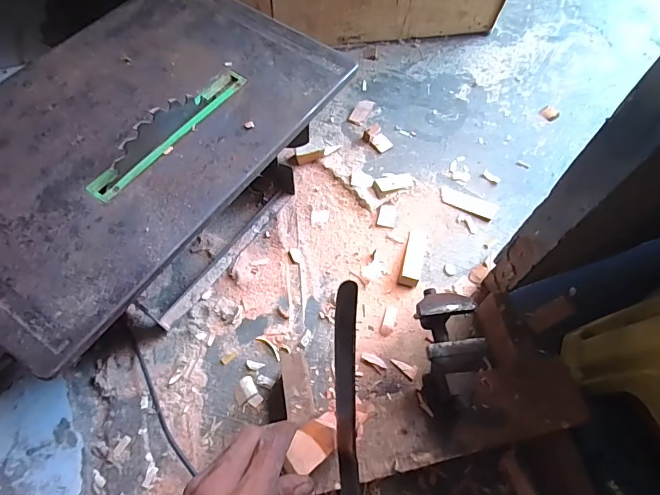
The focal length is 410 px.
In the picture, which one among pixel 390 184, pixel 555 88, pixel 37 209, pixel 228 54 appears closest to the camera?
pixel 37 209

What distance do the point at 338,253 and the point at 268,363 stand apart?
0.671 ft

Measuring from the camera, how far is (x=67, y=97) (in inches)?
19.70

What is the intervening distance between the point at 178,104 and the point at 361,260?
35.2 centimetres

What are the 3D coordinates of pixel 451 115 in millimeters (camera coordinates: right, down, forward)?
(239, -259, 812)

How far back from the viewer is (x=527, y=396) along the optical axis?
47.8cm

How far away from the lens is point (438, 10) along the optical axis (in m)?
0.88

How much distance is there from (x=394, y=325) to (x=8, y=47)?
99.2 centimetres

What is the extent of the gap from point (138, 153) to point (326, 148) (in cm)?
38.3

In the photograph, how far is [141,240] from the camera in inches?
16.58

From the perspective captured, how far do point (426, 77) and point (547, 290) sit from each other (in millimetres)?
495

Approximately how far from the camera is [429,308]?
447 millimetres

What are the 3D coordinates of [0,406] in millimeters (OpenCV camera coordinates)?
(-445, 215, 563)

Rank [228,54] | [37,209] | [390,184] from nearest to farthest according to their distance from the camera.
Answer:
1. [37,209]
2. [228,54]
3. [390,184]

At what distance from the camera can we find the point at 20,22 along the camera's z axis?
90.8 cm

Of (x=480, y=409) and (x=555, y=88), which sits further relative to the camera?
(x=555, y=88)

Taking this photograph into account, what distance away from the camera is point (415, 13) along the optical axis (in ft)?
2.86

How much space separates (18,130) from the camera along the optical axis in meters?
0.47

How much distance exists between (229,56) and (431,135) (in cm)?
41.1

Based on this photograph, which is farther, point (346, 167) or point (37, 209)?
point (346, 167)

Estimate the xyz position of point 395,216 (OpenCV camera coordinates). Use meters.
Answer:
(0.114, -0.054, 0.712)

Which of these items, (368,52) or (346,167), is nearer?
(346,167)

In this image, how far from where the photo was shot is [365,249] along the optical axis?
68.2 cm
